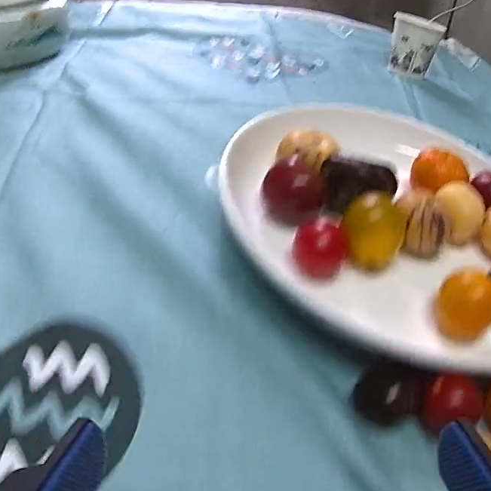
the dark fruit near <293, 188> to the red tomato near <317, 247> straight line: 44 mm.
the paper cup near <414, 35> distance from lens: 517 mm.
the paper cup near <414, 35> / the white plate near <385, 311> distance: 454 mm.
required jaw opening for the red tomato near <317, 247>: 29 mm.
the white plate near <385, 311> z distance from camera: 252 mm.
